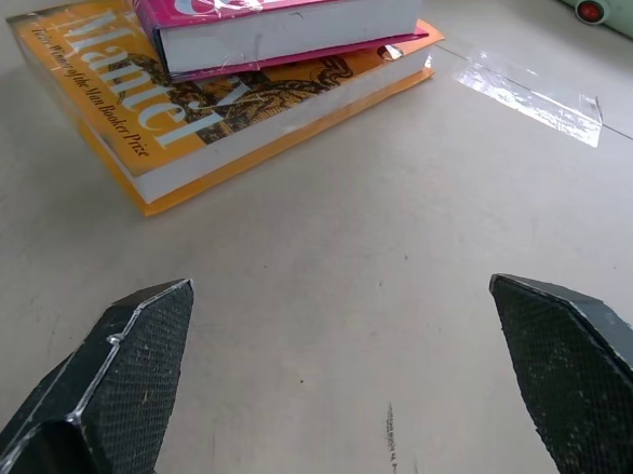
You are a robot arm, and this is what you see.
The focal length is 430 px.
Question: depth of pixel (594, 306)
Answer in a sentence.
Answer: That's 7.5 cm.

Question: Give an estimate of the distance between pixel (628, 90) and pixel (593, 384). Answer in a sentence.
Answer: My estimate is 35.0 cm.

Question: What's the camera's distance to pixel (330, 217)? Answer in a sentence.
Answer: It's roughly 21.0 cm from the lens.

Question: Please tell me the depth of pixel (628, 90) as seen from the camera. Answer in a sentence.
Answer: It's about 32.8 cm away.

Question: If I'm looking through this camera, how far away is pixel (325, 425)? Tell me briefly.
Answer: Roughly 15.4 cm.

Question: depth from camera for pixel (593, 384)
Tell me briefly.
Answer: About 6.7 cm.

